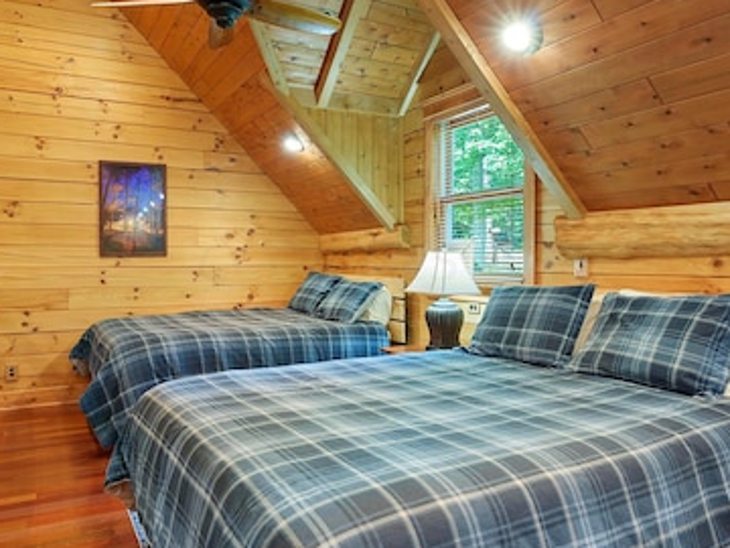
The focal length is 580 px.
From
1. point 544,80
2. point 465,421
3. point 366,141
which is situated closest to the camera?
point 465,421

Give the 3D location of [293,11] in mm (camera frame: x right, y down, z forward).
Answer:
(-352, -1267, 2743)

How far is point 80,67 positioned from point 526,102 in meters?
3.50

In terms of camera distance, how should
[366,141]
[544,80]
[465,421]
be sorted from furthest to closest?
[366,141] > [544,80] > [465,421]

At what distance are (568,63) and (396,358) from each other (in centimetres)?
145

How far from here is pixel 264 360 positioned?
3.49 m

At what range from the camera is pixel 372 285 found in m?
4.09

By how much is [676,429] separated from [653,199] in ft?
4.06

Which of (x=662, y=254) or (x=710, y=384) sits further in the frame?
(x=662, y=254)

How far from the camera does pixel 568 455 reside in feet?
4.92

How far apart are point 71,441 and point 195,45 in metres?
2.83

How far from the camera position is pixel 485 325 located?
2.88m

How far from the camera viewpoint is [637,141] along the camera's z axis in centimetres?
243

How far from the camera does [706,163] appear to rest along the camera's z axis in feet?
7.61

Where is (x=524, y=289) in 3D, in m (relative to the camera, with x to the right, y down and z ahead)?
(0.76, 0.07, 2.87)

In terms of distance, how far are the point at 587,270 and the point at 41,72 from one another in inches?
160

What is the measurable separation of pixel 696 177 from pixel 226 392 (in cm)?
202

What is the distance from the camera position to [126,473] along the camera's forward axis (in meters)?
2.07

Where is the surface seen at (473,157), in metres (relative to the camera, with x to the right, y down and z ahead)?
(0.70, -0.76, 3.81)

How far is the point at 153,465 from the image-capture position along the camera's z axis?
1768 mm

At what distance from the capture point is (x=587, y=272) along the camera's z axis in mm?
3000

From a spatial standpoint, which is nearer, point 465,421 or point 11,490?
point 465,421
